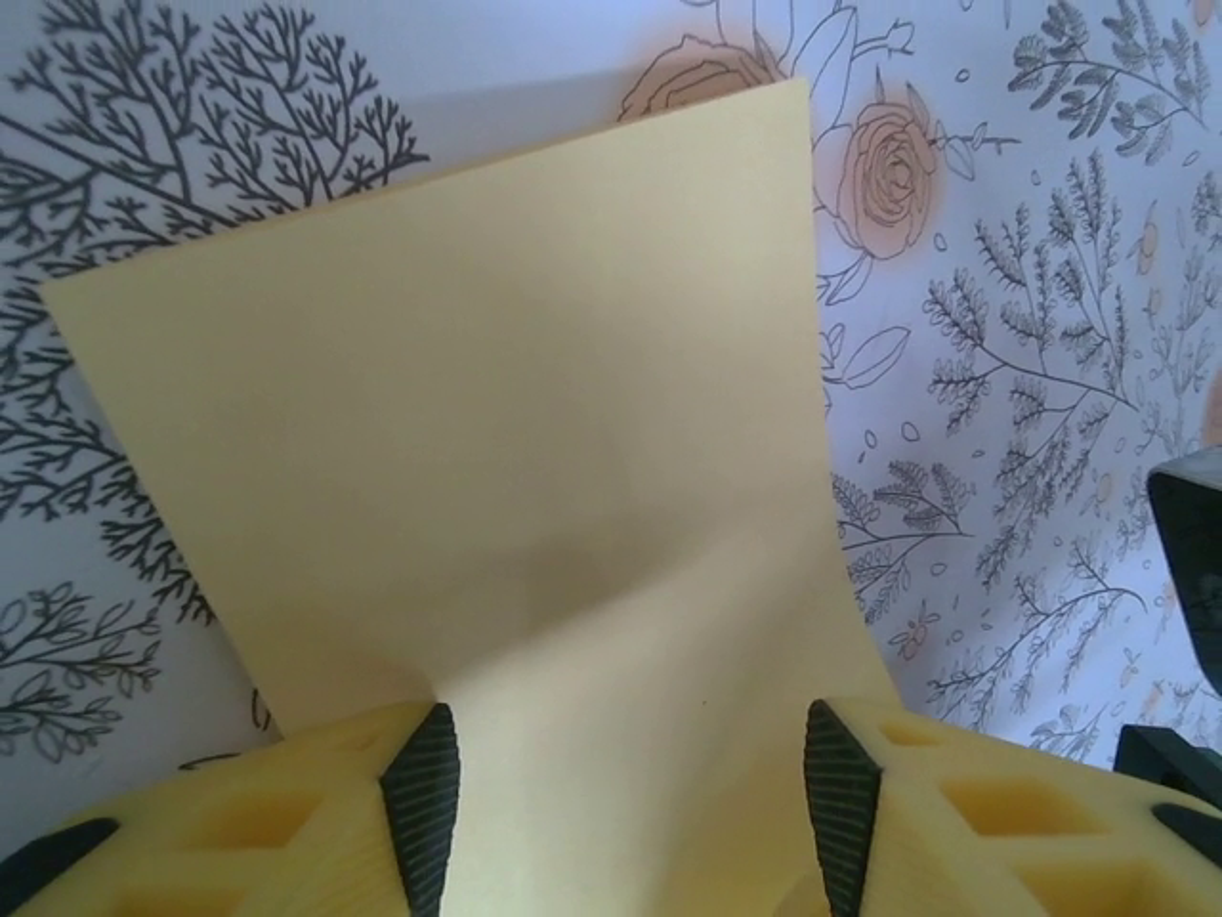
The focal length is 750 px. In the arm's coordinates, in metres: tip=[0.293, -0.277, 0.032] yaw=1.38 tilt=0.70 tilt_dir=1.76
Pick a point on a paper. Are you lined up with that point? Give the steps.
Paper: pixel (478, 421)
Spot straight below the gripper: (564, 685)
Offset right in the picture ≈ -0.013 m
Offset up in the picture ≈ 0.039 m
Picture right, in the arm's axes = (cos(yaw), sin(yaw)) = (cos(1.38), sin(1.38)) = (0.190, 0.982)
Picture up, in the arm's axes = (-sin(yaw), cos(yaw)) = (-0.982, 0.190)
Move = offset right × picture right + offset up × picture up = -0.013 × (0.190, 0.982) + 0.039 × (-0.982, 0.190) = (-0.041, -0.005) m
Target = tip + move = (0.293, -0.277) + (-0.041, -0.005) = (0.252, -0.282) m
Distance to move = √((-0.041)² + (-0.005)²) = 0.041 m
Lined up (within 0.02 m)? 0.041 ≥ 0.02, so no
